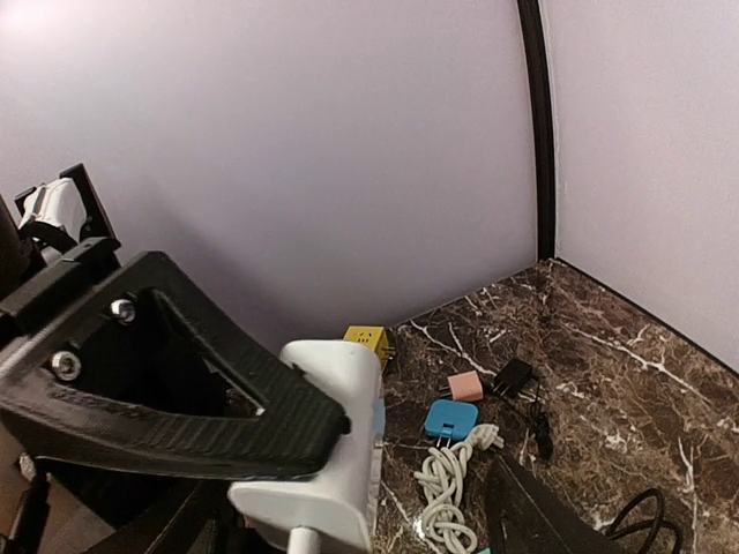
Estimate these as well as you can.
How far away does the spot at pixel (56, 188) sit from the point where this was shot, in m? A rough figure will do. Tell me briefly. The range from the camera to the spot at pixel (56, 188) is 0.30 metres.
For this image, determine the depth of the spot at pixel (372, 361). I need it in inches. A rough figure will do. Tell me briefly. The spot at pixel (372, 361) is at a depth of 4 inches.
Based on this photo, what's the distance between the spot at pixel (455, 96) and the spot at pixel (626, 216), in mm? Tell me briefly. The distance from the spot at pixel (455, 96) to the spot at pixel (626, 216) is 370 millimetres.
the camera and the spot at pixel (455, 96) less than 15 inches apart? no
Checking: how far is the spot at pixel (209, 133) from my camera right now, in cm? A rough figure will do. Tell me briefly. The spot at pixel (209, 133) appears at a camera distance of 51 centimetres.
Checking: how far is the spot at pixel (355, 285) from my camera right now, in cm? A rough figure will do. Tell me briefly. Relative to the camera, the spot at pixel (355, 285) sits at a depth of 71 centimetres.
